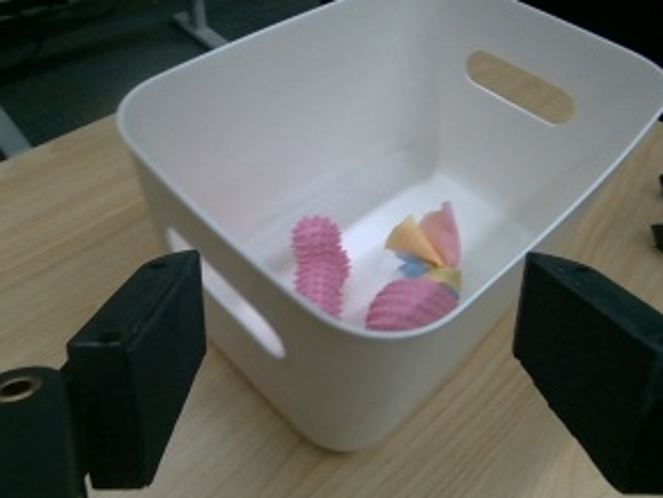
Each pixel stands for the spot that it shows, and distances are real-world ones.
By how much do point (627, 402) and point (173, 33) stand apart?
191.5 centimetres

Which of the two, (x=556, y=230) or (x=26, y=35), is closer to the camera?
(x=556, y=230)

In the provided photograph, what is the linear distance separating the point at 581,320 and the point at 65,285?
0.330 metres

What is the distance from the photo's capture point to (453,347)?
223 mm

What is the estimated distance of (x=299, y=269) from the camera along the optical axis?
0.295 m

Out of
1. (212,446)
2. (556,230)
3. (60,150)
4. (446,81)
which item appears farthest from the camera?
(60,150)

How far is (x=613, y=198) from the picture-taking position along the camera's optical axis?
1.425ft

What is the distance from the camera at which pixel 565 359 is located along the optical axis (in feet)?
0.283

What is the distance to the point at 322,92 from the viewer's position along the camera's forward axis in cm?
33.3

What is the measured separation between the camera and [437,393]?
0.305 metres

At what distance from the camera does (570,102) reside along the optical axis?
52.2cm

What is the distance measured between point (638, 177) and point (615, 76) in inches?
7.77

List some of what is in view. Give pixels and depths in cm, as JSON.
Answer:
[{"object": "pink spiky toy", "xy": [320, 262], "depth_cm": 29.4}]

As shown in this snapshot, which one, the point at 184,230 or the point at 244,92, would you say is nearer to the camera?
the point at 184,230

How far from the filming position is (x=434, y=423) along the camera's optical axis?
0.294 metres

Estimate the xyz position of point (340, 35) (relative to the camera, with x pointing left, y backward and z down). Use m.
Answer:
(-0.006, -0.314, -0.134)

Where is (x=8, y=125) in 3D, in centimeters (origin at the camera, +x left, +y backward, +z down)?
(86.2, -128.3, -33.0)

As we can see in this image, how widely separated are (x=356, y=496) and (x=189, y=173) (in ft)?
0.658
